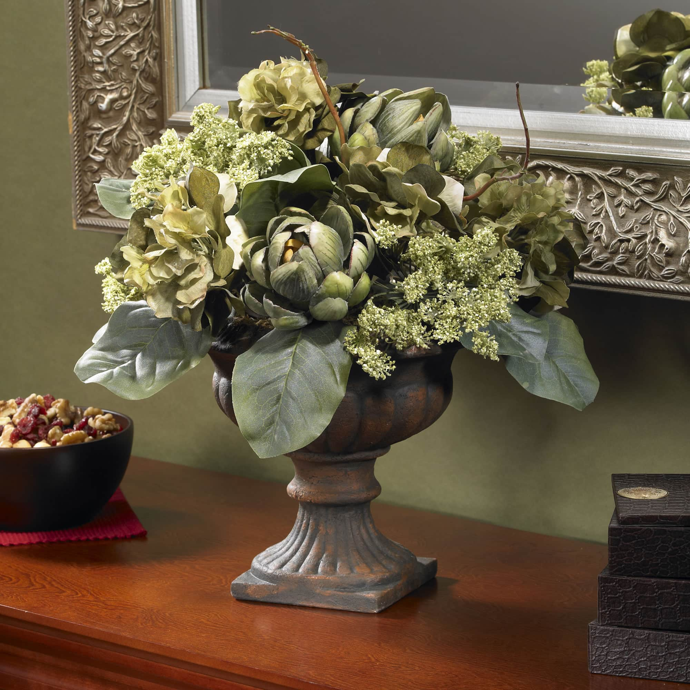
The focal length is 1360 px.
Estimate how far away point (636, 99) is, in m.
1.308
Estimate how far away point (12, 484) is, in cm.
137.1
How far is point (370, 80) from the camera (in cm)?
145.5
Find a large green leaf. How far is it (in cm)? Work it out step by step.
Location: (140, 352)
Opposite edges: (74, 367), (211, 336)
Size in the image = √((211 - 74)² + (367 - 336)²) = 140 px
True size ≈ 12.2 cm
Distance = focal length · true size / size in the image = 1360 · 12.2 / 140 = 118.5 cm
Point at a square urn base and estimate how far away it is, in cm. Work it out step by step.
Location: (332, 594)
Opposite edges: (232, 594), (435, 575)
Size in the image = √((435 - 232)² + (594 - 575)²) = 204 px
True size ≈ 18.4 cm
Distance = focal length · true size / size in the image = 1360 · 18.4 / 204 = 122.7 cm
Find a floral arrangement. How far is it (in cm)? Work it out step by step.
Location: (332, 251)
Opposite edges: (96, 267), (584, 243)
Size in the image = √((584 - 96)² + (267 - 243)²) = 489 px
True size ≈ 41.0 cm
Distance = focal length · true size / size in the image = 1360 · 41.0 / 489 = 114.0 cm
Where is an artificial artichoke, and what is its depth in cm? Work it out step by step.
Location: (307, 267)
Opposite edges: (243, 299), (372, 237)
Size in the image = √((372 - 243)² + (299 - 237)²) = 143 px
True size ≈ 11.4 cm
Distance = focal length · true size / size in the image = 1360 · 11.4 / 143 = 108.4 cm
